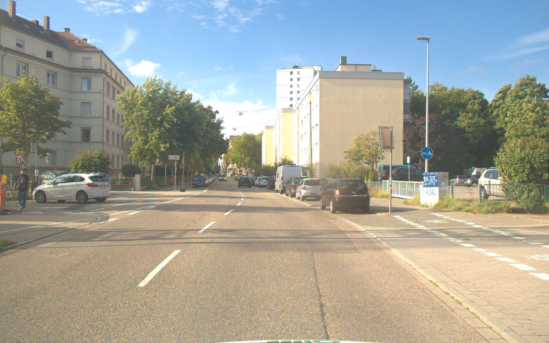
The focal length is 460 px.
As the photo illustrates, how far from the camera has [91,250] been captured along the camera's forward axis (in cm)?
944

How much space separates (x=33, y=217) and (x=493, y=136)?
6952 cm

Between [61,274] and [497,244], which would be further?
[497,244]

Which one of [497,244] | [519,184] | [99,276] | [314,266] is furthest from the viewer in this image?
[519,184]

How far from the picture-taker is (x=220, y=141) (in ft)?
242

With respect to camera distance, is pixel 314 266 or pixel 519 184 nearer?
pixel 314 266

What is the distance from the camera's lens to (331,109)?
220ft

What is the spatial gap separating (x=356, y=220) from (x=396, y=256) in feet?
26.9

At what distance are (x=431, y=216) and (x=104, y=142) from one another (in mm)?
50213

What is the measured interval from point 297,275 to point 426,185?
56.4ft

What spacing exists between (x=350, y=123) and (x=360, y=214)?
161ft

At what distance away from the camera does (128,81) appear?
7532cm

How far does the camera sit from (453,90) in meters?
71.6

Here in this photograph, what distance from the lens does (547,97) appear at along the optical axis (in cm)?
7071

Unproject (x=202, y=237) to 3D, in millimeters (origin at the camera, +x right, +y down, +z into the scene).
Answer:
(-1859, 1596, 11186)

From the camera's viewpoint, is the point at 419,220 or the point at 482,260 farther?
the point at 419,220

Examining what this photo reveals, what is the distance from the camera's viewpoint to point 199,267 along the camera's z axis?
7551 millimetres

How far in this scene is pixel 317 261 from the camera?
318 inches

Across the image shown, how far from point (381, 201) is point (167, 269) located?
21161 millimetres

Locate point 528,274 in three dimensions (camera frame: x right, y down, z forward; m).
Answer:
(3.67, 1.48, 6.79)

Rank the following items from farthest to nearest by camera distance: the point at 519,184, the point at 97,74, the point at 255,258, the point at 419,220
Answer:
the point at 97,74
the point at 519,184
the point at 419,220
the point at 255,258

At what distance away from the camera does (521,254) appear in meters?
8.74

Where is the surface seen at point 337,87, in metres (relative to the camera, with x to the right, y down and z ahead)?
(8.46, -11.34, 67.10)
